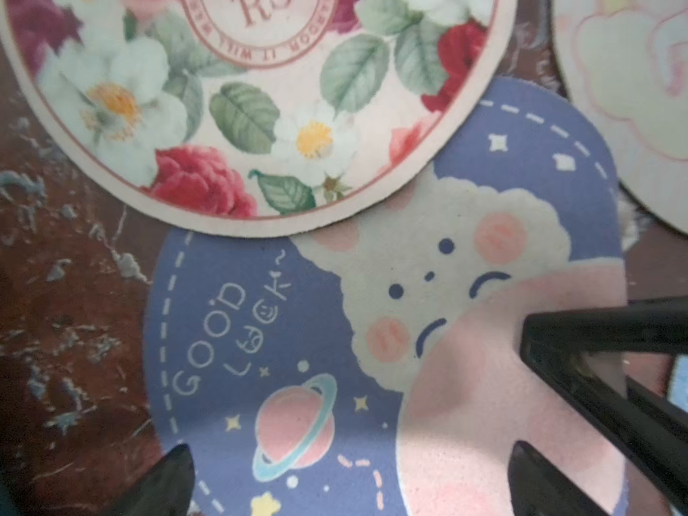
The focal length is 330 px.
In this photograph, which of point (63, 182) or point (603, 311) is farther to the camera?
point (63, 182)

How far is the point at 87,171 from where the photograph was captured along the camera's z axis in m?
0.116

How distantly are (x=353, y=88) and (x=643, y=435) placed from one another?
12.7 cm

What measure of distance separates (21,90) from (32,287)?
0.210ft

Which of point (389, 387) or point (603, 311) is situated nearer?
point (603, 311)

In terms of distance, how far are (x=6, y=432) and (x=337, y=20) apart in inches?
7.06

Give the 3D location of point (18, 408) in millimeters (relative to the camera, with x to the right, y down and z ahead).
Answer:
(-114, 50, 116)

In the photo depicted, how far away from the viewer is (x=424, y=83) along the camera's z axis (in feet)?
0.397

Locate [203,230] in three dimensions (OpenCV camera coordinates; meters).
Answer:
(-0.049, -0.009, 0.117)

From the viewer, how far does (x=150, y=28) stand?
0.386ft

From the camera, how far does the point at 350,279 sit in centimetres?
11.9

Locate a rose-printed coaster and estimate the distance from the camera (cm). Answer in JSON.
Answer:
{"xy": [245, 104], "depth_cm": 11.8}

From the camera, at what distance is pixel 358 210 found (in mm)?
118

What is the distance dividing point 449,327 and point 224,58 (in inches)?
4.68

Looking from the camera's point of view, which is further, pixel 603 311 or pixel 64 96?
pixel 64 96

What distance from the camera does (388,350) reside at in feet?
0.387

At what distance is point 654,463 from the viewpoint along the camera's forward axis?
0.075 meters

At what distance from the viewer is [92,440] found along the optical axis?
0.384 ft
